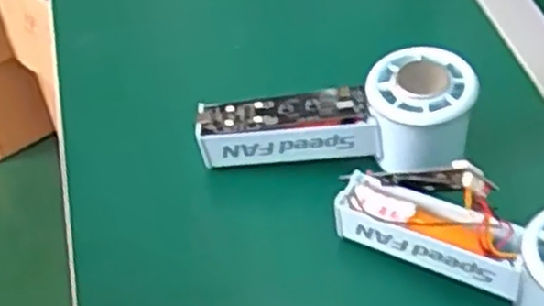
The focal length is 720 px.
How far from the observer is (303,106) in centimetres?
39.8

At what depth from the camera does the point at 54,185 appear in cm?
136.0

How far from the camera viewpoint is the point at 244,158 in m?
0.414

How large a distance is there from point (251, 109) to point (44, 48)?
2.769ft

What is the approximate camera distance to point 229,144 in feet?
1.330

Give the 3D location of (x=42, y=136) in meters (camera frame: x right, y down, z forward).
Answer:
(-0.410, -0.027, 1.362)

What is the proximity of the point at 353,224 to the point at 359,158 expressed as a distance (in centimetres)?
5.4

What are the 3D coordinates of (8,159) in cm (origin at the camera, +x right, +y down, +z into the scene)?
(-48.3, 1.5, 140.0)

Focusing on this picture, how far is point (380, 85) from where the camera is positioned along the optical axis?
389mm

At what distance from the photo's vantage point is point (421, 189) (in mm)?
364

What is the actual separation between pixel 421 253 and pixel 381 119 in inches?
2.97

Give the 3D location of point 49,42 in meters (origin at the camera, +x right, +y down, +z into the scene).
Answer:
(-0.332, -0.165, 1.148)

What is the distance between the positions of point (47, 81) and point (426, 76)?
94.9cm

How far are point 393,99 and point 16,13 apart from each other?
86.7cm

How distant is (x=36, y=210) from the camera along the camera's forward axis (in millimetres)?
1354

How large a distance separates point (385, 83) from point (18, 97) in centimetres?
101.0

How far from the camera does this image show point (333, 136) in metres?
0.398

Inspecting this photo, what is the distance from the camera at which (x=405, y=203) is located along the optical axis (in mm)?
363
